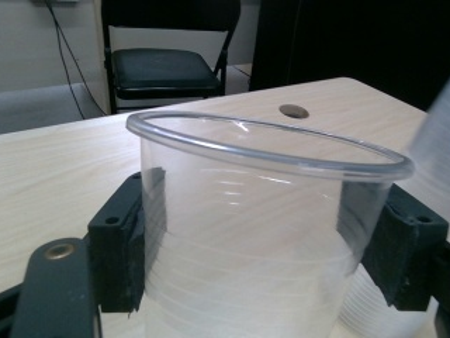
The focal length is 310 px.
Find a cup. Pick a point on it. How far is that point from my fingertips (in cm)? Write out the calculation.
Where the fingertips would meet: pixel (249, 189), depth ≈ 11.4 cm
Cup: pixel (266, 192), depth ≈ 5.9 cm
Ahead = object depth − fingertip depth = 5.9 − 11.4 = -5.5 cm
Right of the fingertips ≈ -0.1 cm
Down from the fingertips ≈ -0.3 cm
Distance = √(ahead² + right² + down²) = √((-5.5)² + (-0.1)² + (-0.3)²) = 5.5 cm
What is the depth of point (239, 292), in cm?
6.6
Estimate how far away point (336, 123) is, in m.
0.482
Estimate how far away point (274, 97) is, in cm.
52.9
